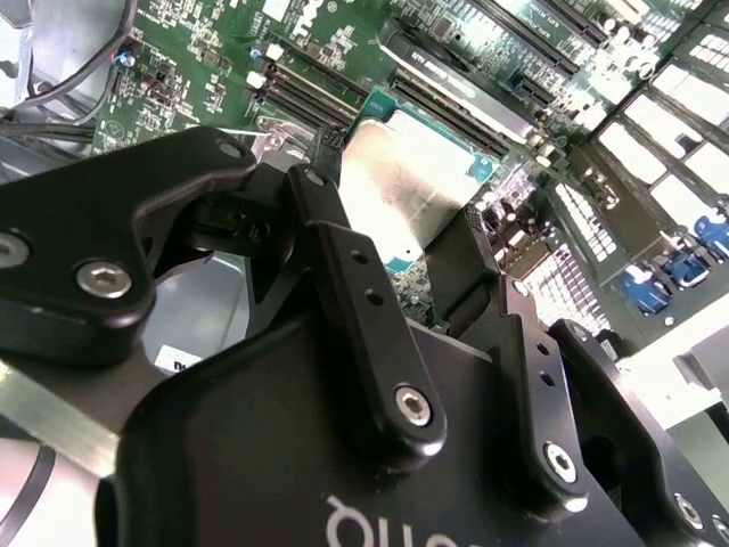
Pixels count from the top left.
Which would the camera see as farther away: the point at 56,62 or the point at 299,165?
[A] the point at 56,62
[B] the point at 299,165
A
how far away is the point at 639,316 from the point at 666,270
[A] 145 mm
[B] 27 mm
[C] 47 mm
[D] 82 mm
B
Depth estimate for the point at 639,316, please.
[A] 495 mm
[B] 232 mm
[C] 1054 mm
B
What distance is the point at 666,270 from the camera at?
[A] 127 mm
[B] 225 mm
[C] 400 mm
B
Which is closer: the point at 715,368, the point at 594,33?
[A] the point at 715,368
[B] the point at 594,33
B
